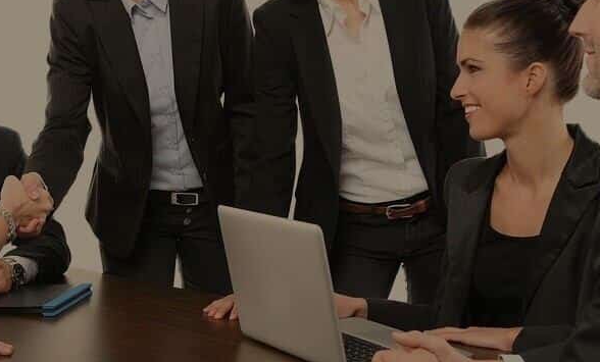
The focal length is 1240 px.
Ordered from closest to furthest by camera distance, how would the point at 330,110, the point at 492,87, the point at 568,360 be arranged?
the point at 568,360 → the point at 492,87 → the point at 330,110

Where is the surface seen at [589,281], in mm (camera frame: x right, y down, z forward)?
(396, 138, 1737)

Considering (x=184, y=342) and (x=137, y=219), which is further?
(x=137, y=219)

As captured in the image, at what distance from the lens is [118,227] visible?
11.9 ft

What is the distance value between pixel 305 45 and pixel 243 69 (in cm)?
29

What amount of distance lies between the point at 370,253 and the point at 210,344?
104cm

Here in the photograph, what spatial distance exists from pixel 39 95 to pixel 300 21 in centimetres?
251

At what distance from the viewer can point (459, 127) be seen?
3.52 metres

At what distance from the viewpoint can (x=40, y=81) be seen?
5.68 meters

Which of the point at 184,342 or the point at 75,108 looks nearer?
the point at 184,342

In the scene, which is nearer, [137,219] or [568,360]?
[568,360]

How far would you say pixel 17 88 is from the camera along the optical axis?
5.66 metres

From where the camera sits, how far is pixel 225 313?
2.73 meters

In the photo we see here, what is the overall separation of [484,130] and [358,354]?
74cm

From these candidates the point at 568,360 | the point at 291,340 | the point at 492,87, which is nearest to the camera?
the point at 568,360

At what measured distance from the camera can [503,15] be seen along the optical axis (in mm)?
2863

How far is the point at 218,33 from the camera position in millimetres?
3645

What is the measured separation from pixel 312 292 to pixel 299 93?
1297 mm

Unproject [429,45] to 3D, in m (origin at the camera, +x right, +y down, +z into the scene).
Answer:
(0.36, -0.38, 3.48)

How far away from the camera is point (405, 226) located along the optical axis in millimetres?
3451

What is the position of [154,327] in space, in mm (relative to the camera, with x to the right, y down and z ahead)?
(-311, 314, 2656)

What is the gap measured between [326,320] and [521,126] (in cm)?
79

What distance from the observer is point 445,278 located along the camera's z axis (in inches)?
111
